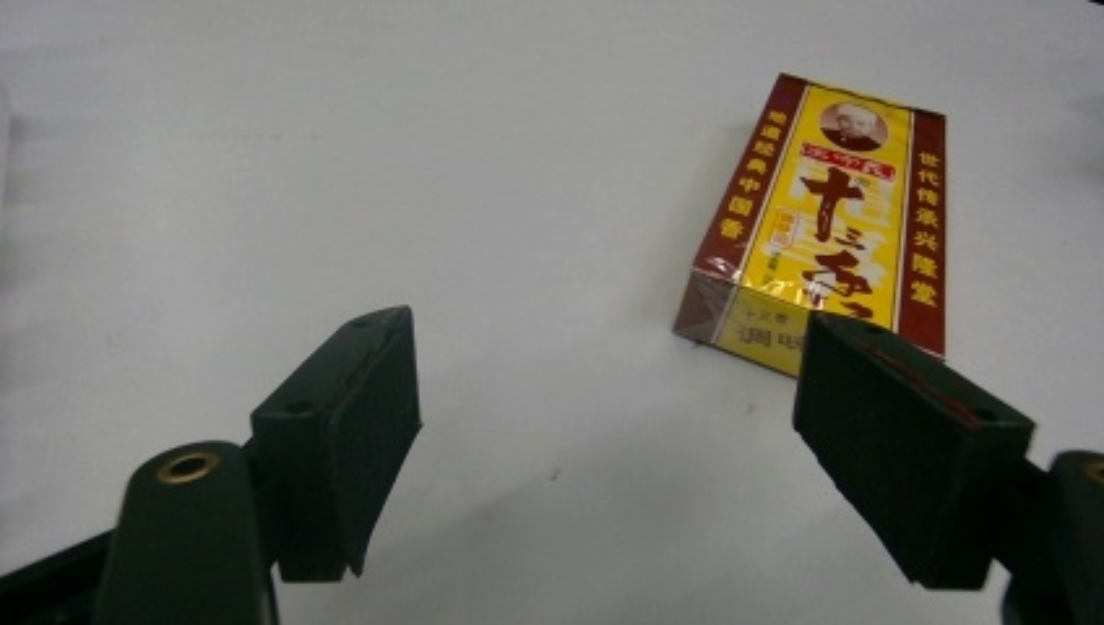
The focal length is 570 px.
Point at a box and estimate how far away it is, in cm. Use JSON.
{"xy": [826, 238], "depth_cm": 14.5}
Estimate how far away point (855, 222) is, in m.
0.150
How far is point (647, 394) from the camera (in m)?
0.139
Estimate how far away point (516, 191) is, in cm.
19.0
